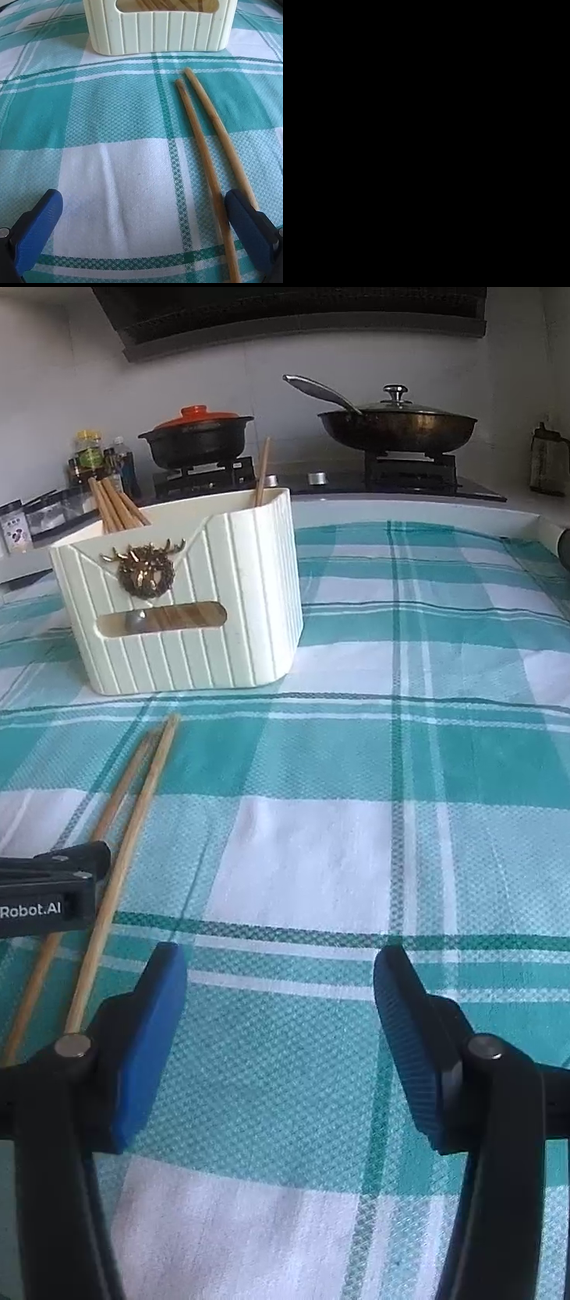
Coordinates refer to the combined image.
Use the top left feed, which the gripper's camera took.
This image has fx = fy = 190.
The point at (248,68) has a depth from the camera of 177 mm.
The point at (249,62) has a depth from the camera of 183 mm.
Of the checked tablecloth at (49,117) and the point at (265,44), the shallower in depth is the checked tablecloth at (49,117).
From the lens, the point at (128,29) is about 164 mm away.
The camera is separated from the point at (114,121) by 142 mm.
